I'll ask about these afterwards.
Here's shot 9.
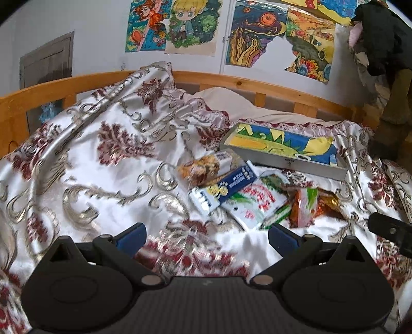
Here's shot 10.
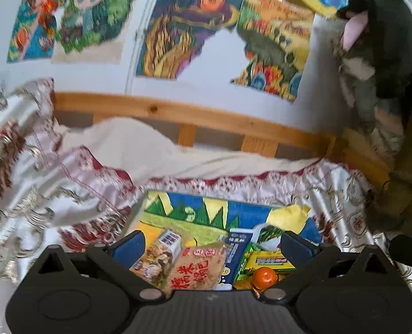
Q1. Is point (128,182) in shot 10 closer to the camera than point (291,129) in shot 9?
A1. yes

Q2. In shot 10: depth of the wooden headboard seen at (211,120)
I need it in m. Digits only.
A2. 0.592

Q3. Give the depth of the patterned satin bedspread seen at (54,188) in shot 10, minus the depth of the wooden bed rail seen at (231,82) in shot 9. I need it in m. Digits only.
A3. -0.456

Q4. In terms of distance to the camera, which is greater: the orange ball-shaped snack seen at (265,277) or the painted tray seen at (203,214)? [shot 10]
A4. painted tray

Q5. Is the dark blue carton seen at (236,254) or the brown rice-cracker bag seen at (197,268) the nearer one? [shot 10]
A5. brown rice-cracker bag

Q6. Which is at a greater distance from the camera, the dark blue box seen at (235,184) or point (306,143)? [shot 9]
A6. point (306,143)

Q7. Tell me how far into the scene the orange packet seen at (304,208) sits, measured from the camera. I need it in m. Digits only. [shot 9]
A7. 0.295

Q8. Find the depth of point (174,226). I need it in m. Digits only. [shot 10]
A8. 0.389

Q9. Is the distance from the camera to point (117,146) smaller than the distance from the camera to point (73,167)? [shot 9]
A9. no

